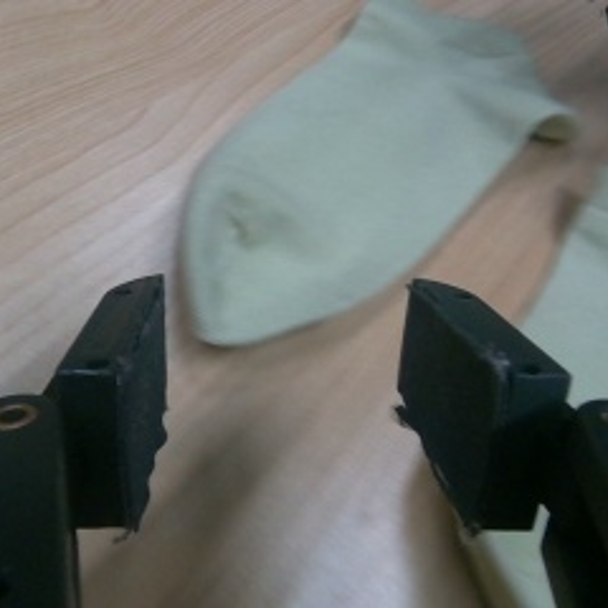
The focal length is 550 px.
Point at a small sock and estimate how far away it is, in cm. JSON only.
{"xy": [348, 171], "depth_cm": 18.6}
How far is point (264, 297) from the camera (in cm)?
15.6
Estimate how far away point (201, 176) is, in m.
0.169
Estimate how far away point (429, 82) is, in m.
0.217
